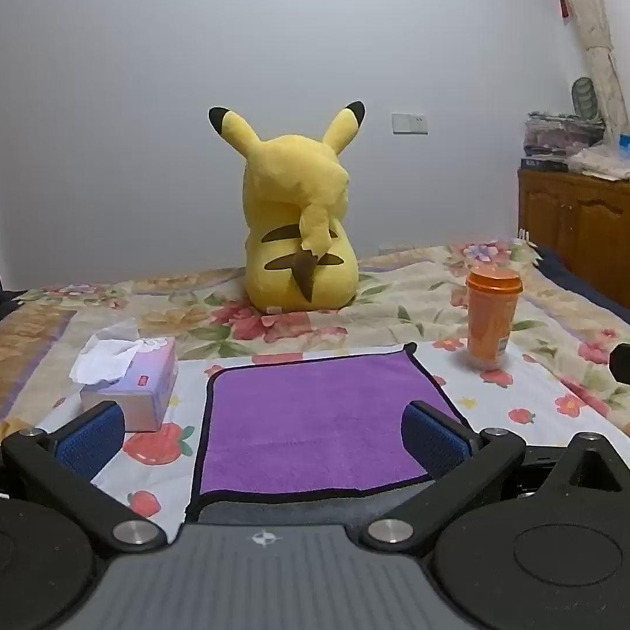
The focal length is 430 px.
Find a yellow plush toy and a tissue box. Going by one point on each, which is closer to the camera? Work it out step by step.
Yellow plush toy: pixel (302, 266), depth ~ 80.6 cm
Tissue box: pixel (141, 394), depth ~ 46.0 cm
Comparison: 46.0 < 80.6
Answer: tissue box
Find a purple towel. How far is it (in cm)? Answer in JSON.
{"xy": [312, 425], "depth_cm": 46.6}
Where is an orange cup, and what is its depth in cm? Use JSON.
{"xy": [495, 289], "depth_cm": 51.0}
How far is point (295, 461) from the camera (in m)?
0.41
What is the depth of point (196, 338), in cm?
78.5
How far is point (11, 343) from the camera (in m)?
0.71
